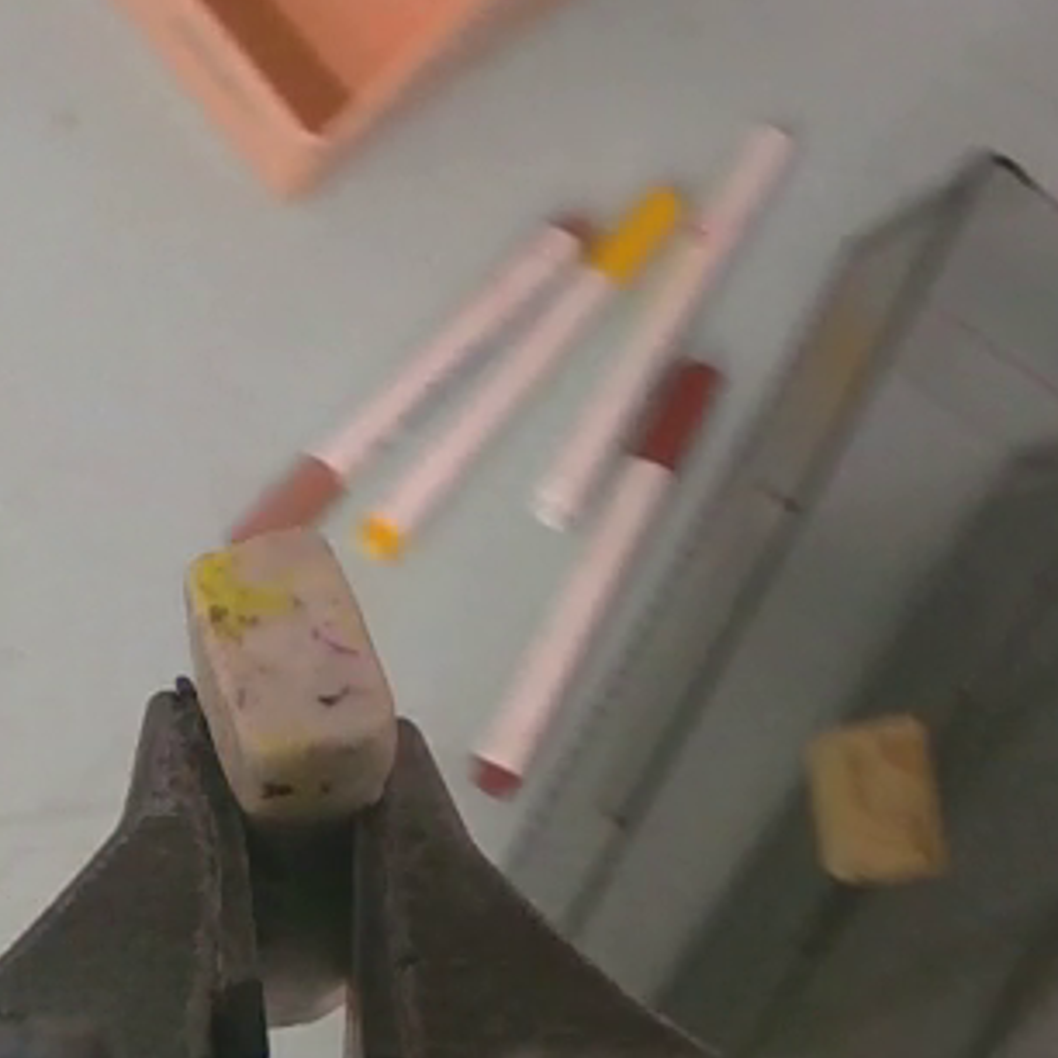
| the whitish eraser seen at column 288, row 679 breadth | 0.5 inches |
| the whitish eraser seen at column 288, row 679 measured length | 0.9 inches |
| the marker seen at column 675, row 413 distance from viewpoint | 15.0 inches |
